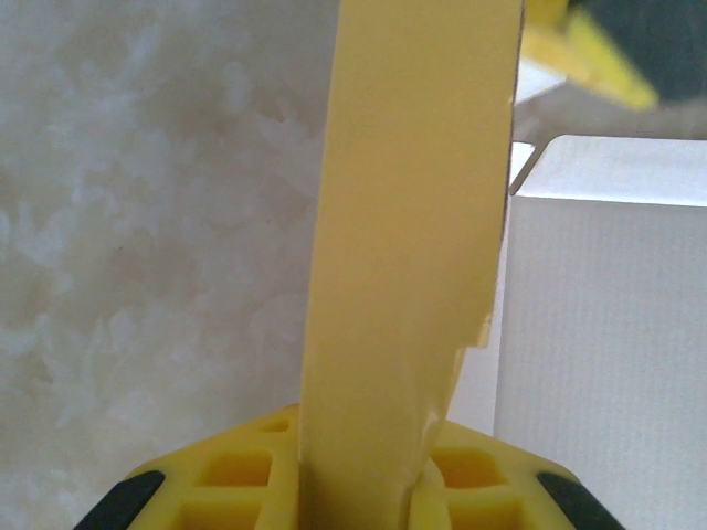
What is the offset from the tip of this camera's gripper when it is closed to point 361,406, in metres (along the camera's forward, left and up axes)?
(-0.033, -0.001, 0.015)

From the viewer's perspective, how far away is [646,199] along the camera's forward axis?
18.8 cm

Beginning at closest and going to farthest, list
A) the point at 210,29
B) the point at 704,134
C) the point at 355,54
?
1. the point at 355,54
2. the point at 704,134
3. the point at 210,29

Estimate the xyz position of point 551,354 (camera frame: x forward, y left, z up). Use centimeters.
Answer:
(19.0, -9.0, -3.8)

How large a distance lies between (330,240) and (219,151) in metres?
0.17

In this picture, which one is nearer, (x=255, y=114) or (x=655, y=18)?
(x=655, y=18)

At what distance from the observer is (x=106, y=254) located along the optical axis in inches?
8.64

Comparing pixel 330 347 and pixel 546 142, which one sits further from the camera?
pixel 546 142

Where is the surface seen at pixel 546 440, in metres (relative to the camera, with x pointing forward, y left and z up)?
(0.189, -0.088, -0.075)

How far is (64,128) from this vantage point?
0.739 feet

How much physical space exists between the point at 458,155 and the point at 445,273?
0.62 inches

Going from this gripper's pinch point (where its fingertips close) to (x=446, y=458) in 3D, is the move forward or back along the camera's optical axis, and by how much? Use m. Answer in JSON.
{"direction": "back", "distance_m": 0.022}

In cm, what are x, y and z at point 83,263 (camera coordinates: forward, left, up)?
(22.1, 13.5, 0.3)

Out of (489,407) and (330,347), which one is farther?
(489,407)

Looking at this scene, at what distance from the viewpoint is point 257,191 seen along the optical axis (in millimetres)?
210

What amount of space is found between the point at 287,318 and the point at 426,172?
158 mm

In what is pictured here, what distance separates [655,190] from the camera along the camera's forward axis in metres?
0.19

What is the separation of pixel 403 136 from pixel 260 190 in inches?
6.35

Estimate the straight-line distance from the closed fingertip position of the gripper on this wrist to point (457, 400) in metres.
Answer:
0.12

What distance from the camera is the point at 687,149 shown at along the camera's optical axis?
18.6 centimetres

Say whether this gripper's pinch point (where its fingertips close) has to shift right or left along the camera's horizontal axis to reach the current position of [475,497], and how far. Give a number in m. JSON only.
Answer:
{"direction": "right", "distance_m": 0.017}

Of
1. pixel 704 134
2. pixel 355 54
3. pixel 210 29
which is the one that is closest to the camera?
pixel 355 54

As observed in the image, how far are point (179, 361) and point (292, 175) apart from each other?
10.6cm

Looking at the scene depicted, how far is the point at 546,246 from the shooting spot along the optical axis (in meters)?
0.19

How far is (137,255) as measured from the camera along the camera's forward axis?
21.7cm

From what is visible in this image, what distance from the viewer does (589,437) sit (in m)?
0.19

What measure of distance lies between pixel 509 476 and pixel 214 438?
0.157 feet
